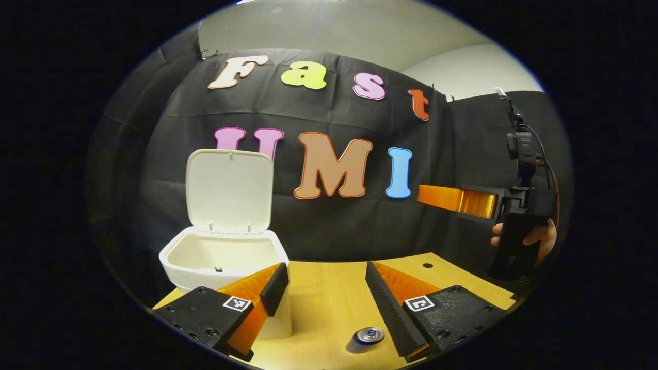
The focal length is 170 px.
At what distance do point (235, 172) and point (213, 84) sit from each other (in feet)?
2.403

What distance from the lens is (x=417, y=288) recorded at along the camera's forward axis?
0.078 m

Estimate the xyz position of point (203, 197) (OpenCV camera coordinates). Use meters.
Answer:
(-0.254, 0.029, 0.259)

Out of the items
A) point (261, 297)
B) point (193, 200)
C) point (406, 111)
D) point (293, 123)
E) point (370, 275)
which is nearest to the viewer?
point (261, 297)

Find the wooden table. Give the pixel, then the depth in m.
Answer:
[329,304], 0.346 m

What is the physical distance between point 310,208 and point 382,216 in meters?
0.356

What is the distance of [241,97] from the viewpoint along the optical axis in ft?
1.890

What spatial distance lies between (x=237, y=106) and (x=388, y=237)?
104.8cm

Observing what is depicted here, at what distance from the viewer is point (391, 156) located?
2.449 ft

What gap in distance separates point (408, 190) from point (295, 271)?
0.677 m

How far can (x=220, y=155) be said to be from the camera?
10.31 inches

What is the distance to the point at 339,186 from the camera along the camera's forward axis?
0.721 m

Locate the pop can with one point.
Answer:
(366, 337)

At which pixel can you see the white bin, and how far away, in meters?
(223, 257), 0.277 meters

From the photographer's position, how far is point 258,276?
0.340 feet

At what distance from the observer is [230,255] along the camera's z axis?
284mm

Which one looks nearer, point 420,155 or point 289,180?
point 289,180

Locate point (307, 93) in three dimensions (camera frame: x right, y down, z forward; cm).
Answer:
(-10.0, -49.1, 65.8)

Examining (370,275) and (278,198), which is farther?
(278,198)

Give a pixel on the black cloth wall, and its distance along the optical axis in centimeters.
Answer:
(334, 231), 72.3 centimeters

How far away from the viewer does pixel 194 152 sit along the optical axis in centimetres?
23.3
